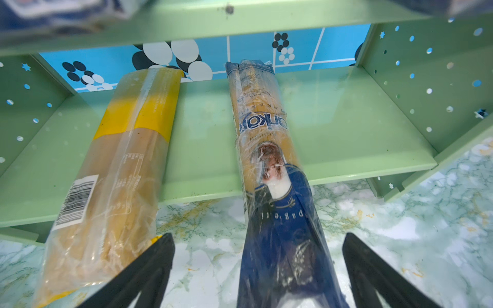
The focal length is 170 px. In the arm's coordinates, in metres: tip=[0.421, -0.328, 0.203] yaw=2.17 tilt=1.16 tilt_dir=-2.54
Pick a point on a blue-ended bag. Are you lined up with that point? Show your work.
Blue-ended bag: pixel (266, 149)
Going straight down, the gripper lands at: (256, 252)
Offset right in the picture ≈ 0.010 m
Offset up in the picture ≈ 0.080 m
Picture right, in the arm's axes = (cos(yaw), sin(yaw)) = (cos(2.17), sin(2.17)) = (-0.564, 0.826)
Picture up, in the arm's axes = (-sin(yaw), cos(yaw)) = (-0.826, -0.564)
Move = offset right × picture right + offset up × picture up = 0.010 × (-0.564, 0.826) + 0.080 × (-0.826, -0.564) = (-0.072, -0.037) m
Target = tip + move = (0.421, -0.328) + (-0.072, -0.037) = (0.349, -0.365) m
Distance to move = √((-0.072)² + (-0.037)²) = 0.081 m
Lined up (within 0.02 m)? 0.081 ≥ 0.02, so no
